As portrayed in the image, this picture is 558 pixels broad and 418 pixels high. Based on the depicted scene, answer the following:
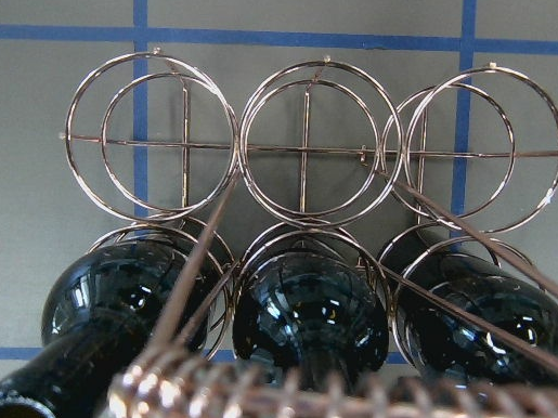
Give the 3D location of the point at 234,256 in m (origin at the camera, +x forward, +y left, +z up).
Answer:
(0.376, 0.033, -0.035)

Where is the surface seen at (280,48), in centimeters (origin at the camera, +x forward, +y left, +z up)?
(36.2, -0.1, 11.6)

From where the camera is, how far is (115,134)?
14.54 inches

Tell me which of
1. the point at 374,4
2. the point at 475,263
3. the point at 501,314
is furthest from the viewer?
the point at 374,4

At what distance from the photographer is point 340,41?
1.187 ft

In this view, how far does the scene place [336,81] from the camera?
0.363 m

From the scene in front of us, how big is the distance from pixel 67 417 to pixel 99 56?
0.296 m

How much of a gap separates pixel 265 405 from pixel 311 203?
0.318 meters

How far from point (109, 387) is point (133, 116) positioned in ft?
0.837

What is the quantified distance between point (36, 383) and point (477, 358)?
0.559 ft

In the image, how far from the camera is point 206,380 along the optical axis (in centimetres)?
6.0

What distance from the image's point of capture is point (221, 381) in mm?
60

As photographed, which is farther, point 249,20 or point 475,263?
point 249,20

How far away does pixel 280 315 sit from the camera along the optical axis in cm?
20.3

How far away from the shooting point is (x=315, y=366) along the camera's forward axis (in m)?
0.165

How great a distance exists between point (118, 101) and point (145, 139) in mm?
33

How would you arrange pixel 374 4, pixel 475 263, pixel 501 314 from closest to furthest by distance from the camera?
pixel 501 314
pixel 475 263
pixel 374 4

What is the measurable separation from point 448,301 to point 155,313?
0.134m

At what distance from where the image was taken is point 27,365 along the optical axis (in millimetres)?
135

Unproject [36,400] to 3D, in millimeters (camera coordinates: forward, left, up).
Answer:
(123, 59, -47)

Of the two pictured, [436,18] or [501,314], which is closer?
[501,314]

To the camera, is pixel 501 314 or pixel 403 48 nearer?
pixel 501 314

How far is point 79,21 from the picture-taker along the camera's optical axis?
1.182ft
